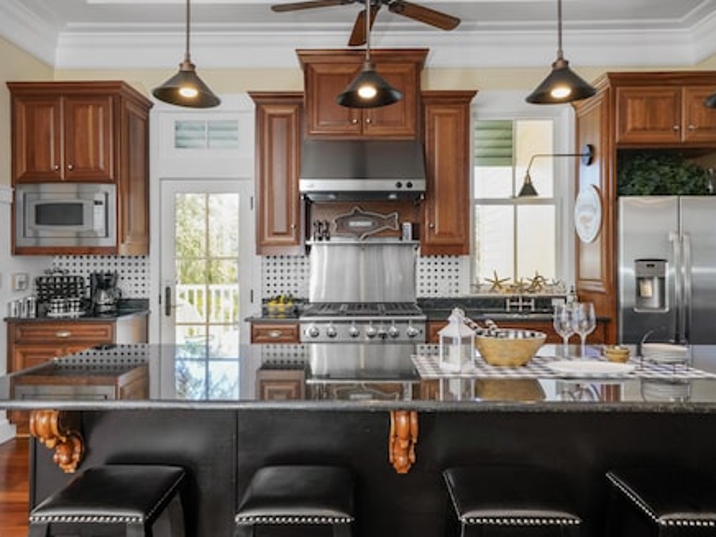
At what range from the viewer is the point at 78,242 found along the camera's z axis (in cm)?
437

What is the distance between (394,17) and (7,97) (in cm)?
291

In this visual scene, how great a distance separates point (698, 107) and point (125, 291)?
4589 mm

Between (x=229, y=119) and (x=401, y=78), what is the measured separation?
4.89 feet

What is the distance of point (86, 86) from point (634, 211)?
13.1ft

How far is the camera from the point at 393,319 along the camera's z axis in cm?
415

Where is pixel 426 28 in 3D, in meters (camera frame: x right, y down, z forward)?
(0.54, -1.90, 4.61)

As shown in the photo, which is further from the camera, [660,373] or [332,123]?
[332,123]

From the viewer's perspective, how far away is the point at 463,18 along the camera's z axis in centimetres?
452

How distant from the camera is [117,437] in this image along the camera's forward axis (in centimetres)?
211

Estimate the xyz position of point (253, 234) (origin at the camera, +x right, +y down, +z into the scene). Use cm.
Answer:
(-87, -29, 494)

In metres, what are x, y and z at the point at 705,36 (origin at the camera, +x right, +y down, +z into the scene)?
(2.70, -1.80, 4.53)

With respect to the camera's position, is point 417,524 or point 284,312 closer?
point 417,524

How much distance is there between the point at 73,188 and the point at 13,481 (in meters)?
2.03

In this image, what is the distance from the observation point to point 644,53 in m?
4.73

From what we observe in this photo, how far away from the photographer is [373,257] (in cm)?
473

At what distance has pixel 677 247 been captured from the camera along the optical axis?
398 centimetres

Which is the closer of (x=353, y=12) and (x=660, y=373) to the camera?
(x=660, y=373)

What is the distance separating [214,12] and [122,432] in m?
3.38

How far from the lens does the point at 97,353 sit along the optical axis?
246 cm

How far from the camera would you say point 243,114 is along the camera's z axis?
488 centimetres
